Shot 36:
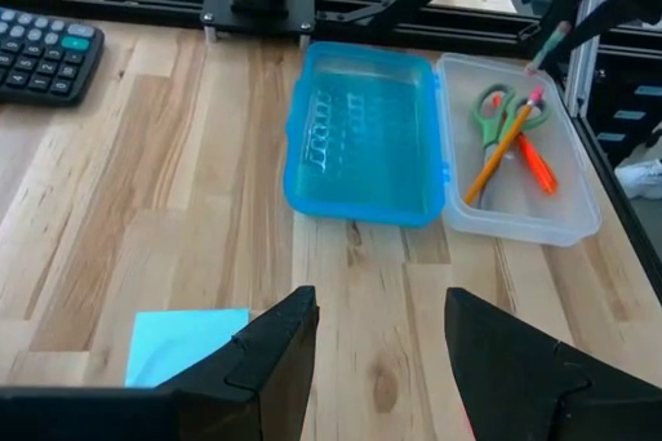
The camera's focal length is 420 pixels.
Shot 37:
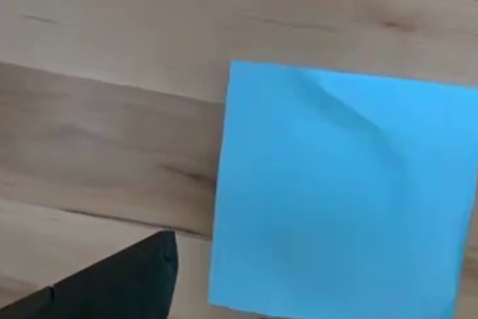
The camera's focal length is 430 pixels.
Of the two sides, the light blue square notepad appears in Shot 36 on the left.
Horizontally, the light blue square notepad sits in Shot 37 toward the right.
